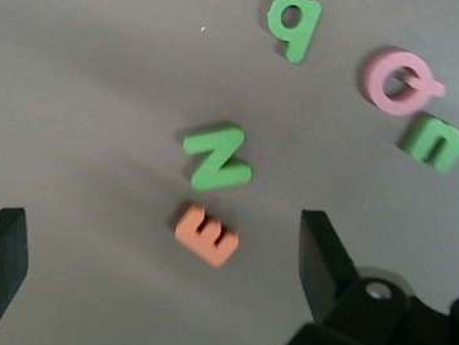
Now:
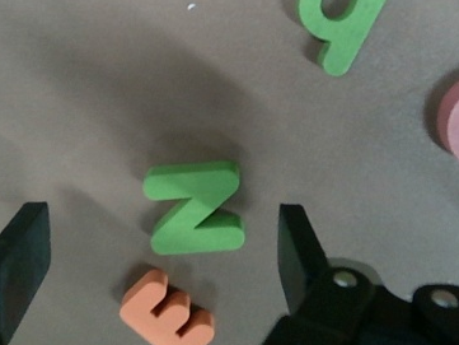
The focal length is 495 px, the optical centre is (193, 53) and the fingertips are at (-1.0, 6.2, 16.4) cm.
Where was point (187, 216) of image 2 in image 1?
[213, 162]
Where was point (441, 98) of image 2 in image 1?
[364, 70]
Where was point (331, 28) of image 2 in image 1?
[289, 33]
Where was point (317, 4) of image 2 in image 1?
[278, 20]
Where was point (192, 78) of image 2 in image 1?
[207, 73]
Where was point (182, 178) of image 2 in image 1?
[207, 138]
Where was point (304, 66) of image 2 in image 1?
[276, 59]
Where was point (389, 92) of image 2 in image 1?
[331, 69]
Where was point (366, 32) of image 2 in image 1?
[311, 34]
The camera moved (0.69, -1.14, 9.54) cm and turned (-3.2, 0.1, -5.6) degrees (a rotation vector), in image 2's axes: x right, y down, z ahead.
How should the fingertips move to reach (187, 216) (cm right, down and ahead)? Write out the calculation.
Match in image 1: (213, 162)
Lens distortion: small
Without the rotation = (213, 162) rotated by (3.2, -0.1, 5.6) degrees = (203, 135)
Parallax in y = 135 - 216 = -81 px
Pixels from centre = 135 - 53 = 82 px
Depth = (focal length * move down - pixels from centre * move ahead) / parallax = (495 * (-1.14) - 82 * 9.54) / (-81) = (-564.3 - 782.28) / (-81) = -1346.58 / (-81) = 16.6 cm
Right of the camera = (x - centre x) * depth / focal length = (187 - 193) * 16.6 / 495 = -0.2 cm
Down from the camera = (y - centre y) * depth / focal length = (216 - 53) * 16.6 / 495 = 5.5 cm
From the fingertips = (right, down, depth) - fingertips = (-0.2, 5.5, 16.6) - (-1.0, 6.2, 16.4) = (0.8, -0.7, 0.2) cm
If I closed now, would that point be between the fingertips? yes
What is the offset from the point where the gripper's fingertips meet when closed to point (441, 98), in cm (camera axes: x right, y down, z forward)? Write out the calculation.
Match in image 1: (364, 70)
Lens distortion: small
Without the rotation = (364, 70) rotated by (3.2, -0.1, 5.6) degrees = (362, 59)
Parallax in x = 362 - 441 = -79 px
Pixels from centre = 362 - 193 = 169 px
Depth = (focal length * move right - pixels from centre * move ahead) / parallax = (495 * 0.69 - 169 * 9.54) / (-79) = (341.55 - 1612.26) / (-79) = -1270.71 / (-79) = 16.1 cm
Right of the camera = (x - centre x) * depth / focal length = (441 - 193) * 16.1 / 495 = 8.1 cm
Down from the camera = (y - centre y) * depth / focal length = (98 - 53) * 16.1 / 495 = 1.5 cm
From the fingertips = (right, down, depth) - fingertips = (8.1, 1.5, 16.1) - (-1.0, 6.2, 16.4) = (9.1, -4.7, -0.3) cm
If I closed now, would that point be between the fingertips? no
